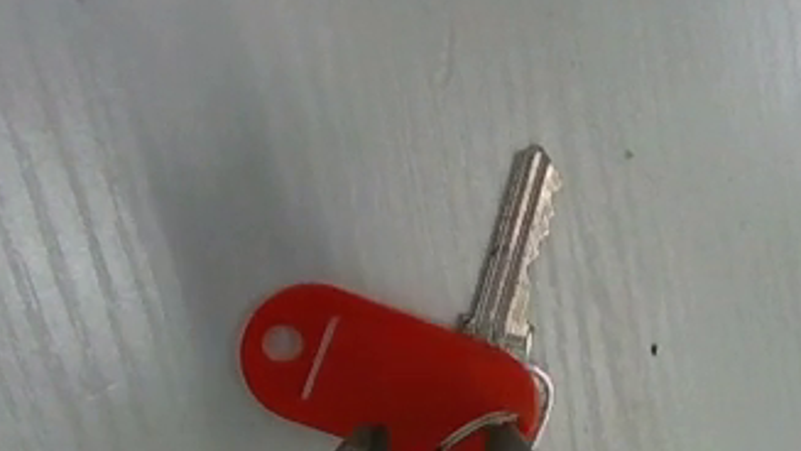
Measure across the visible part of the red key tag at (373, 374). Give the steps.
True size ≈ 5.0 cm
Edges: (244, 331), (536, 428)
Apparent size = √((536 − 244)² + (428 − 331)²) = 308 px
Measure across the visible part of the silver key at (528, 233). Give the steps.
True size ≈ 3.0 cm
Edges: (493, 342), (552, 163)
Apparent size = √((552 − 493)² + (342 − 163)²) = 188 px
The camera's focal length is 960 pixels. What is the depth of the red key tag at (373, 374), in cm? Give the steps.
Depth = focal length × true size / apparent size = 960 × 5.0 / 308 = 15.6 cm
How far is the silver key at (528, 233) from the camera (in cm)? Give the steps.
Depth = focal length × true size / apparent size = 960 × 3.0 / 188 = 15.3 cm
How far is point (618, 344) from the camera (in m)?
0.158
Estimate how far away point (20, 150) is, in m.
0.133
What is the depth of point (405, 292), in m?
0.149
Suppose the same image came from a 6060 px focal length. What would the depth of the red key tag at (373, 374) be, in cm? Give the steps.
Depth = focal length × true size / apparent size = 6060 × 5.0 / 308 = 98.4 cm
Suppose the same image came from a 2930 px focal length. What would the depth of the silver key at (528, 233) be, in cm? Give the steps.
Depth = focal length × true size / apparent size = 2930 × 3.0 / 188 = 46.8 cm
